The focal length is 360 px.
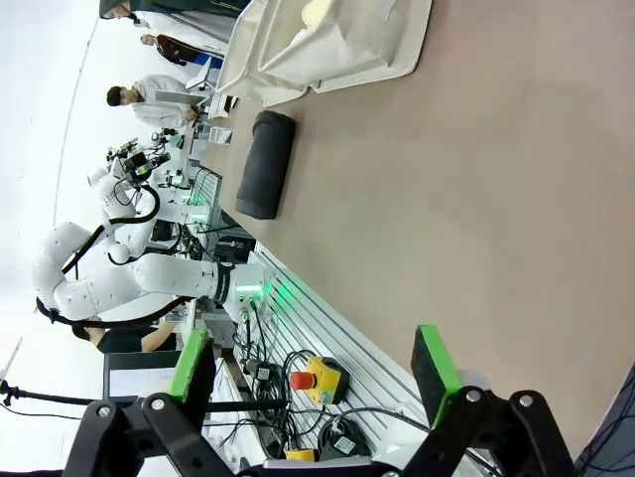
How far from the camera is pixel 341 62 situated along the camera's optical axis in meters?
0.412

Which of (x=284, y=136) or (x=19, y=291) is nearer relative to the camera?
(x=284, y=136)

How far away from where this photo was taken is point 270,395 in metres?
0.961

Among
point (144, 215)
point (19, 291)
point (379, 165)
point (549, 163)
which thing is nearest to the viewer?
point (549, 163)

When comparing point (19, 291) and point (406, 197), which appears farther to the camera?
point (19, 291)

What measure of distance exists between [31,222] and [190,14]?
182.40 inches

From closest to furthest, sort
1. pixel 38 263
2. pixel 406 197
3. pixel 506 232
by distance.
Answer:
pixel 506 232, pixel 406 197, pixel 38 263

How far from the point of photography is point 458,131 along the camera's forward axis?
330 mm

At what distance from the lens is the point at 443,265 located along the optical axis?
334mm

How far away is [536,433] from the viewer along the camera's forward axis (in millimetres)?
76

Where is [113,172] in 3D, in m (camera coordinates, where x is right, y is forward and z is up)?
(-0.677, 1.035, 0.244)

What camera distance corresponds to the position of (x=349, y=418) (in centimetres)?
65.0

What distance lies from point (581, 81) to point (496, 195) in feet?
0.422

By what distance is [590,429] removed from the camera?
0.179 m

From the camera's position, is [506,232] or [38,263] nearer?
[506,232]

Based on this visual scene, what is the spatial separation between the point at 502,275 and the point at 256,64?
546 millimetres

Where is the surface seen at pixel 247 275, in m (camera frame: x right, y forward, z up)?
(-0.220, 1.094, -0.091)

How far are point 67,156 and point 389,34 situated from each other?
5.910 metres

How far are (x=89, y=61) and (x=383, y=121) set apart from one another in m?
6.313

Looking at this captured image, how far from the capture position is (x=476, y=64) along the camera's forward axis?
0.310 metres

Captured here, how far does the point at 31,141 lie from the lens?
4180mm

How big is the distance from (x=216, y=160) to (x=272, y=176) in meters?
1.799

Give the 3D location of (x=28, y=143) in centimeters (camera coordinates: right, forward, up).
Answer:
(-457.9, 415.5, 161.8)
